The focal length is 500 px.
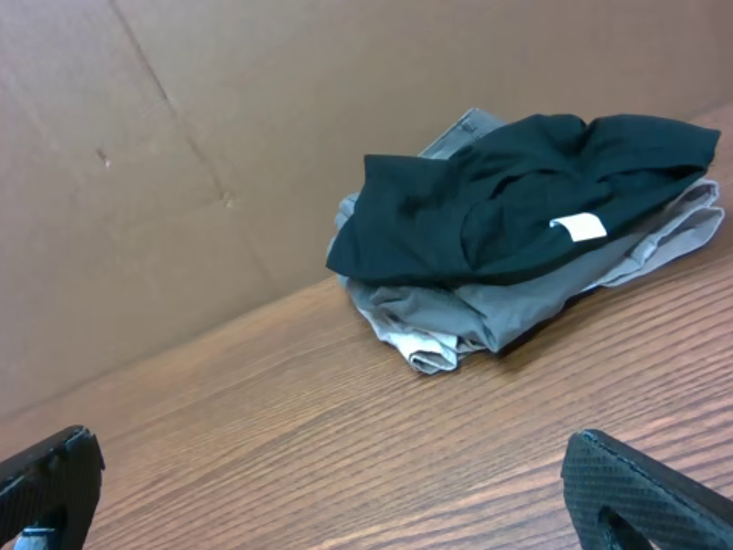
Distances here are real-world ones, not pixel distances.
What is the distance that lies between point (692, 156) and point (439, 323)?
218 mm

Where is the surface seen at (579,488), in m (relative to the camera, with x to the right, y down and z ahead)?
(0.039, 0.039, 0.093)

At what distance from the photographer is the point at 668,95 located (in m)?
0.62

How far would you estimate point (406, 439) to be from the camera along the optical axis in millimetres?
353

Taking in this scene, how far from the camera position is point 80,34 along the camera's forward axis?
1.655 feet

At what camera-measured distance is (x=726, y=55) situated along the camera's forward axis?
0.61m

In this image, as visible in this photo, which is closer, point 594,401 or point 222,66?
point 594,401

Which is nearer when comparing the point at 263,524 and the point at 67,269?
the point at 263,524

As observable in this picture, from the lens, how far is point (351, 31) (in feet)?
1.80

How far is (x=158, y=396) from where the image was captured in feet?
1.81

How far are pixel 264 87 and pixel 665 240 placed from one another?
426 mm

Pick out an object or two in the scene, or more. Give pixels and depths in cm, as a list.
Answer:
- black T-shirt (518, 199): 40.5 cm

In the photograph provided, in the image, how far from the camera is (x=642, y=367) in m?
0.33

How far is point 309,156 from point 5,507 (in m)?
0.56

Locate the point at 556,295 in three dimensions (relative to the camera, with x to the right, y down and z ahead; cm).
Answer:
(13.9, 1.5, 37.6)

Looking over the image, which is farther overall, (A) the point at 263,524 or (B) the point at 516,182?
(B) the point at 516,182

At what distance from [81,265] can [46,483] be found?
24.10 inches

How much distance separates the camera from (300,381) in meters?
0.46
